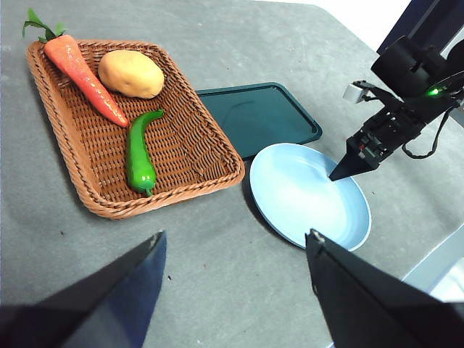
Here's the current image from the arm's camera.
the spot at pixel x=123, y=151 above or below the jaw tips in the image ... above
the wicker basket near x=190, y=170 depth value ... 46 centimetres
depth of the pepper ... 40 centimetres
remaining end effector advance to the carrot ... 33 centimetres
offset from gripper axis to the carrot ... left: 20 centimetres / up: 5 centimetres
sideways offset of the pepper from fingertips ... left: 12 centimetres
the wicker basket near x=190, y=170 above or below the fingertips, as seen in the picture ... above
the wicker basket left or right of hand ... left
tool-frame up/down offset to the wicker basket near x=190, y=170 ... down: 8 centimetres
